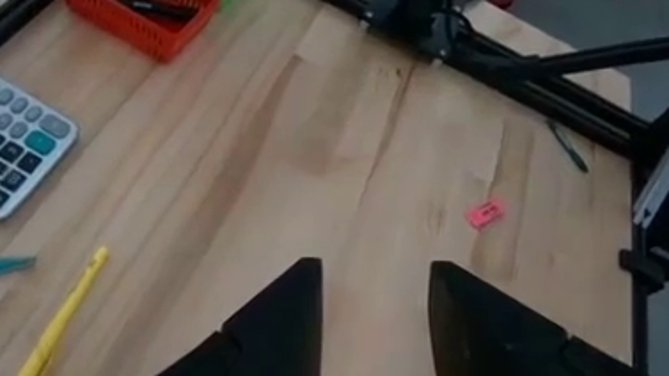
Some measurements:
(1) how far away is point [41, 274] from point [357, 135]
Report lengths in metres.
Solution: Somewhere around 0.350m.
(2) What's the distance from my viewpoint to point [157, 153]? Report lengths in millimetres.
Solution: Somewhere near 553mm.
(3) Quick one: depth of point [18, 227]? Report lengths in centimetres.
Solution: It's 46.9cm away.
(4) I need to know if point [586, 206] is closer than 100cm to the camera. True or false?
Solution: true
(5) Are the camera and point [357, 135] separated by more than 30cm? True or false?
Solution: true
